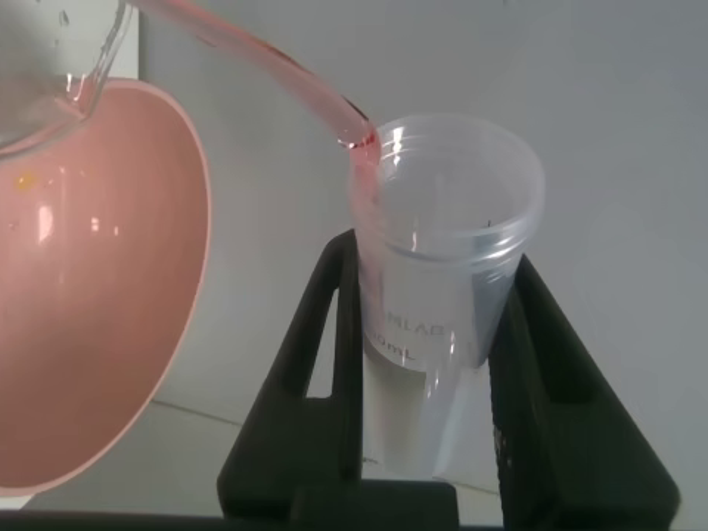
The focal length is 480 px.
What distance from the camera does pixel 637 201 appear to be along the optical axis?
26.3 cm

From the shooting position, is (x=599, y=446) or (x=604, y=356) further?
(x=604, y=356)

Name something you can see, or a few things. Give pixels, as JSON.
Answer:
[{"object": "tube", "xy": [429, 310]}]

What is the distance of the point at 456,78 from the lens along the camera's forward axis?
0.841 feet

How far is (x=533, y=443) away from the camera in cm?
7.3

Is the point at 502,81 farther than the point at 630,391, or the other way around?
the point at 630,391

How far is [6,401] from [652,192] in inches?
13.04

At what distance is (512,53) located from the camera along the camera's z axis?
24.7 cm

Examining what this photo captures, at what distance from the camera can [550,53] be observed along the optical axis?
0.243m

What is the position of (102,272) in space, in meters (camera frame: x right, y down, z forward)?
(-0.125, 0.003, 0.245)

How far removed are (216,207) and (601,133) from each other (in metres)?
0.233

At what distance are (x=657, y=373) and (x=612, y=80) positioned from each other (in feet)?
0.622

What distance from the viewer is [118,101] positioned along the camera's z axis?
17.9 cm

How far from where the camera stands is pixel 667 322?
0.287 m

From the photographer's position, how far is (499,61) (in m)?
0.249

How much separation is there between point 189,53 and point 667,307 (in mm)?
322

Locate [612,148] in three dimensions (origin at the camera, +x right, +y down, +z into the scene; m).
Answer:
(0.142, -0.064, 0.254)

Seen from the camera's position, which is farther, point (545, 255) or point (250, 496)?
point (545, 255)
